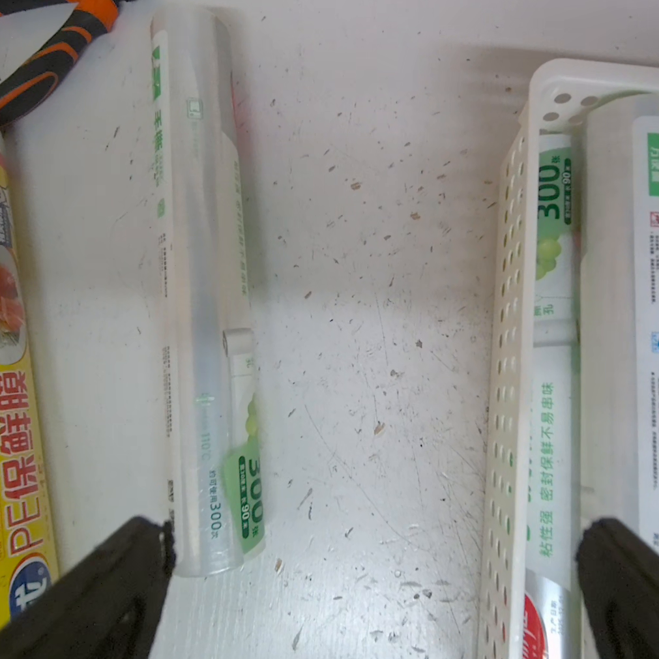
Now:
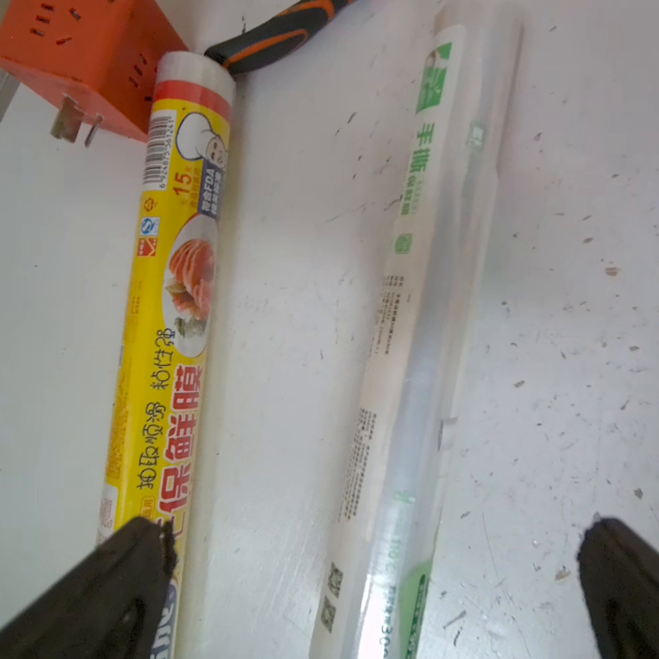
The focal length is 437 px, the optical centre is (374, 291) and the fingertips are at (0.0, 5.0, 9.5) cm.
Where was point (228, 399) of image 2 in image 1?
[64, 397]
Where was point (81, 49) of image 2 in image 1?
out of view
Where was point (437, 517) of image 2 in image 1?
[246, 411]
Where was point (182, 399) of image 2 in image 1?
[7, 401]
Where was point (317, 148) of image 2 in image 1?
[92, 165]
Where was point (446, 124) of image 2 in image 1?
[168, 107]
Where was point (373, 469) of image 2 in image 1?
[176, 389]
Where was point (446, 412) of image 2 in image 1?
[227, 324]
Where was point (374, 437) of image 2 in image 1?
[171, 364]
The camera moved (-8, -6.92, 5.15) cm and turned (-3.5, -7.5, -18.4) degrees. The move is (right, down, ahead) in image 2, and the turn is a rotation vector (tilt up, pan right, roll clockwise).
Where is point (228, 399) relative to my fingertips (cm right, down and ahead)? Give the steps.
Match in image 1: (64, 397)
Lens distortion: small
Without the rotation = (64, 397) rotated by (3.5, 7.5, 18.4) degrees = (132, 277)
Disparity in y = 277 - 399 = -122 px
Pixels from centre = 277 - 291 = -14 px
Depth = (focal length * move down - pixels from centre * move ahead) / disparity = (437 * (-6.92) - (-14) * 5.15) / (-122) = (-3024.04 - (-72.1)) / (-122) = -2951.94 / (-122) = 24.2 cm
Right of the camera: about -8.1 cm
Down from the camera: about 5.6 cm
Offset = (right, down, depth) - fingertips = (-8.1, 5.6, 24.2) - (0.0, 5.0, 9.5) = (-8.1, 0.6, 14.7) cm
If I closed now, would that point be between the fingertips? no
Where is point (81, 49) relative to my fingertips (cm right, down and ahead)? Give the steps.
Match in image 1: out of view, so can't triangulate
Depth by eye: about 20.6 cm
Right of the camera: about -13.8 cm
Down from the camera: about -10.7 cm
Offset = (right, down, depth) - fingertips = (-13.8, -10.7, 20.6) - (0.0, 5.0, 9.5) = (-13.8, -15.7, 11.1) cm
If I closed now, would that point be between the fingertips? no
